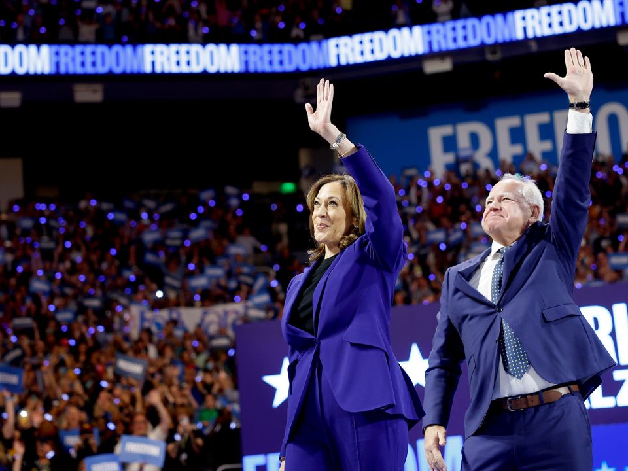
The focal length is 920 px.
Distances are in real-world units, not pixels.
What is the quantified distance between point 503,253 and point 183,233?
11.0m

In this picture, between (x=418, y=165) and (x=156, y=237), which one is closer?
(x=156, y=237)

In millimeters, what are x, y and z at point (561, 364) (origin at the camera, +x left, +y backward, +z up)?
(-665, -2504, -347)

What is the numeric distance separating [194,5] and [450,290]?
12896 millimetres

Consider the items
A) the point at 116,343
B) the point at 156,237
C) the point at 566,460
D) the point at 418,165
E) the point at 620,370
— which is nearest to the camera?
the point at 566,460

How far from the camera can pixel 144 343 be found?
9.94 m

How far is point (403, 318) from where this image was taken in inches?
219

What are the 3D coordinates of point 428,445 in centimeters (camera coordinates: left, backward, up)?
(-33, -270, -61)

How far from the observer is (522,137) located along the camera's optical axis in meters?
16.3

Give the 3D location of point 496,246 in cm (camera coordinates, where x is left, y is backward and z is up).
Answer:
(-56, -286, -4)

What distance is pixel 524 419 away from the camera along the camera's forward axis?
250cm

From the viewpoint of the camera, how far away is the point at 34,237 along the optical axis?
42.5 ft

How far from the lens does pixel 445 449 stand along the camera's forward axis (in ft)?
17.9

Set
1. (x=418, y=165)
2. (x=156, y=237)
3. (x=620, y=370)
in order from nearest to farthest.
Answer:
(x=620, y=370) → (x=156, y=237) → (x=418, y=165)

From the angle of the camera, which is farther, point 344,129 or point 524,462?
point 344,129

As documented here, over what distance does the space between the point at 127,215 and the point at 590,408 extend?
9941mm

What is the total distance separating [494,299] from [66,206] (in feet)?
44.6

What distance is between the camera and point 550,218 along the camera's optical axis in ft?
8.88

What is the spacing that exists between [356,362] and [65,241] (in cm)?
1134

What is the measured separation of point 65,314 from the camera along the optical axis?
10927 mm

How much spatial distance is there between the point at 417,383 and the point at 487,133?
38.1 ft

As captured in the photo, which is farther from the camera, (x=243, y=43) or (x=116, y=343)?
(x=243, y=43)

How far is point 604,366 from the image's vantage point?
2538mm
